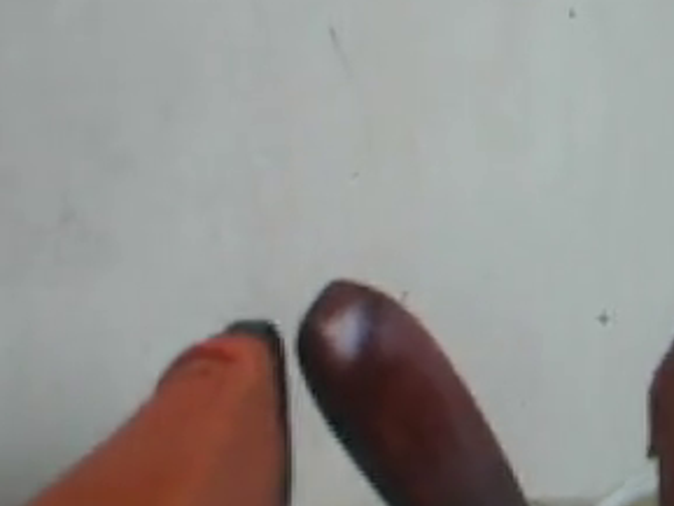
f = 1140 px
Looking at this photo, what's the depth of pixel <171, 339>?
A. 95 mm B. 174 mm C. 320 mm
B
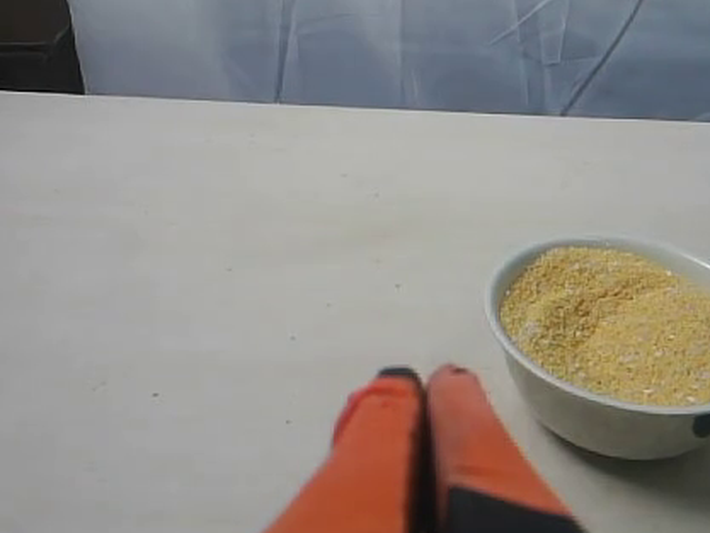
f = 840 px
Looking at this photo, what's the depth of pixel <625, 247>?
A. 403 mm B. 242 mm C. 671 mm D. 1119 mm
A
